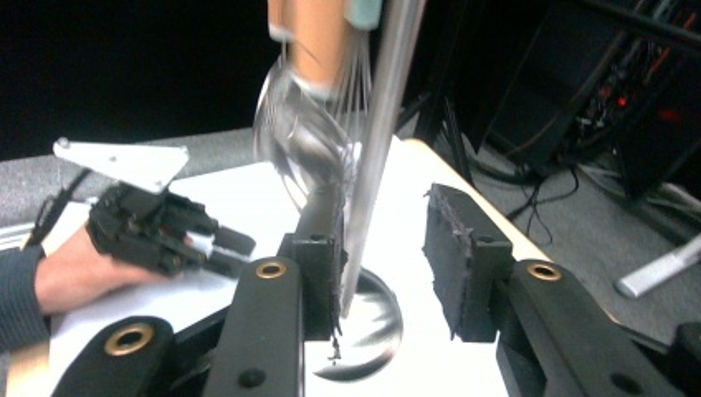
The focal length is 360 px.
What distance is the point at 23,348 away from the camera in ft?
1.064

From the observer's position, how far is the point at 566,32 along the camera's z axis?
4.042 ft

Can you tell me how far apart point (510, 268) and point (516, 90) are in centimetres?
161.1

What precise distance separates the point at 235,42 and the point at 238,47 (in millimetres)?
20

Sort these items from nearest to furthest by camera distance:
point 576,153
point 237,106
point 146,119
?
point 146,119 < point 237,106 < point 576,153

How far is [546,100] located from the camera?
1.359 meters

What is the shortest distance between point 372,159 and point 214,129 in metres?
1.280

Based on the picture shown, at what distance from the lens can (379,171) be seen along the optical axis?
22.6 centimetres

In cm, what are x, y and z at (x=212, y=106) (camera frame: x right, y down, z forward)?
(-49.7, -33.0, 129.5)

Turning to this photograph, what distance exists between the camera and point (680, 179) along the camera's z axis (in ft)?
5.409

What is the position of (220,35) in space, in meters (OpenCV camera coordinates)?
(-0.413, -0.519, 1.142)

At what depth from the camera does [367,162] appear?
0.221 m

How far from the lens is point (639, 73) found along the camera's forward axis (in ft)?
5.201

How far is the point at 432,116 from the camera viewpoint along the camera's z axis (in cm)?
151.5

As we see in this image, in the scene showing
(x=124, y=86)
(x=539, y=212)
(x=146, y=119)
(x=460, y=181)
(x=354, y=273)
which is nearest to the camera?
(x=354, y=273)

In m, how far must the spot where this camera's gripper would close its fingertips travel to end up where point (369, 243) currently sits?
0.344

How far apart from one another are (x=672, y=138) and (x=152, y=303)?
176.1cm

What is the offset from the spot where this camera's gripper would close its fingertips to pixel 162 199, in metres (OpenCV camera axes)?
(-0.161, -0.005, 0.178)

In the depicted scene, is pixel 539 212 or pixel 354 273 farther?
pixel 539 212

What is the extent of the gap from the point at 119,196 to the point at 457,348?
341 millimetres

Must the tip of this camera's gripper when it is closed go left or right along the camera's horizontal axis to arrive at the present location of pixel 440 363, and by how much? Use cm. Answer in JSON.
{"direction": "right", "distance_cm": 8.1}

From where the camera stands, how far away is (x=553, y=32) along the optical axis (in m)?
1.278

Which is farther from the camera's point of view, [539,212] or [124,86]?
[539,212]

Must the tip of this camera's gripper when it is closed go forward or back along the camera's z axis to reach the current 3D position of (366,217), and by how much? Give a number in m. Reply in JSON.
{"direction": "forward", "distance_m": 0.146}

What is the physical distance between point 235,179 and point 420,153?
12.47 inches

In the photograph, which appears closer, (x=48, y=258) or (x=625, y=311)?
(x=48, y=258)

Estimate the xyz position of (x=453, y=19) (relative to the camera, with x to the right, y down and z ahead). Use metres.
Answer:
(0.356, -0.614, 1.227)
